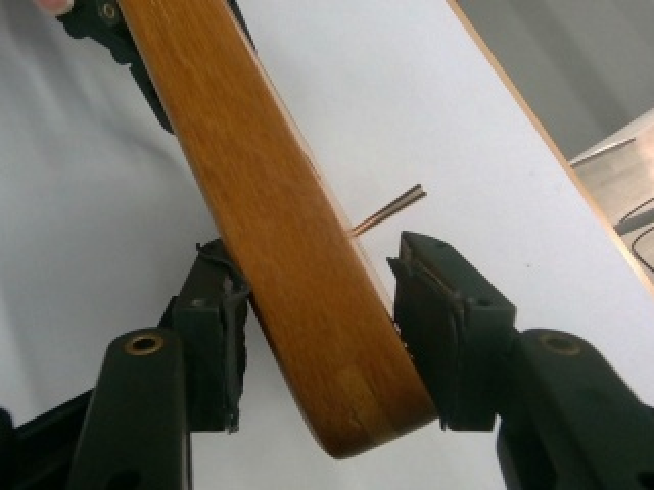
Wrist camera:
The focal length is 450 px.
- Who's closer to the camera, the spot at column 491, row 41 or the wooden block located at column 262, row 184?
- The wooden block located at column 262, row 184.
- Am I right that the spot at column 436, row 88 is closer to the camera than the spot at column 603, row 127, or not?
- Yep.
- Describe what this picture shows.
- A dark gripper's jaws are on either side of a long brown wooden piece above a white surface.
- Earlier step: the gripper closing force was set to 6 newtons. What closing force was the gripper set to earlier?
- 6 newtons
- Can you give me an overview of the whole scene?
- Dark gripper jaws reach in from the bottom, on both sides of a long, polished wooden piece over a white tabletop. A thin metallic-looking piece sticks out beside the wood, and another dark mechanical part and a bit of a fingertip show at the top left. Past the table's edge on the right there is a grey area and some dark cable.
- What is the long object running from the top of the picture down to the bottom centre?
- A brown wooden piece with rounded corners
